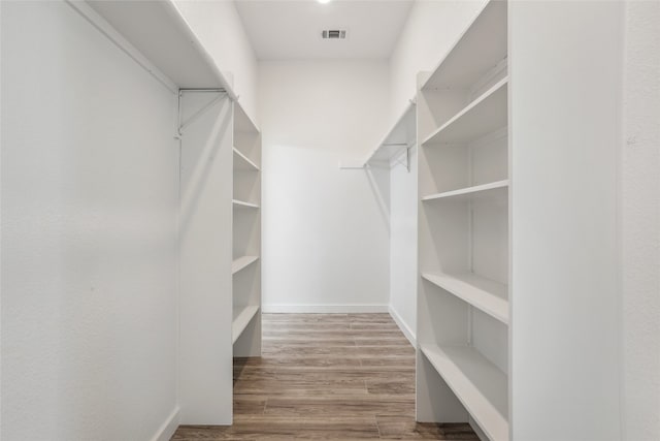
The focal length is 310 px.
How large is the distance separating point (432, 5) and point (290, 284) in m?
2.94

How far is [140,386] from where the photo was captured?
51.0 inches

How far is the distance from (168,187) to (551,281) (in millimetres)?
1598

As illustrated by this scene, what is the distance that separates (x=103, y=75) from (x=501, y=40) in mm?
1456

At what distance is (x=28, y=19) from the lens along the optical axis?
0.80 meters

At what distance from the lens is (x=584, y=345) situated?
0.79 metres

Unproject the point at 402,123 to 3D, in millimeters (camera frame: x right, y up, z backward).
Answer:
(507, 677, -2178)

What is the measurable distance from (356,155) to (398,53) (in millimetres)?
1137

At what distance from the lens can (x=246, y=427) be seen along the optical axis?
5.41ft

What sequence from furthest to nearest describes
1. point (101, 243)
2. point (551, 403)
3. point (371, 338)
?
point (371, 338) → point (101, 243) → point (551, 403)

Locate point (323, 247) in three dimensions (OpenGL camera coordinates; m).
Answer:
(-0.08, -0.31, -3.66)

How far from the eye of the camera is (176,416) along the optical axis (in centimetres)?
162

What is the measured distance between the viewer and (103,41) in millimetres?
1079

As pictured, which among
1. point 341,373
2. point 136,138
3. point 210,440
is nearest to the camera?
point 136,138

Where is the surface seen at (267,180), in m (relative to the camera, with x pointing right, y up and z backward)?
(-0.73, 0.47, -3.66)

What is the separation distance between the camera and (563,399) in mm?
818

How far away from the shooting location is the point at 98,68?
3.47 feet

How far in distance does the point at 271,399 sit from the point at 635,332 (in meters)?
1.79

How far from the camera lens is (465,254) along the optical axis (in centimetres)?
168

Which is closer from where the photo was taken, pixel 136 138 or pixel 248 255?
pixel 136 138

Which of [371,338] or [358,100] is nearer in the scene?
[371,338]

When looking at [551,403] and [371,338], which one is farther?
[371,338]

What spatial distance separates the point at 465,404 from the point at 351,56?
3544 mm
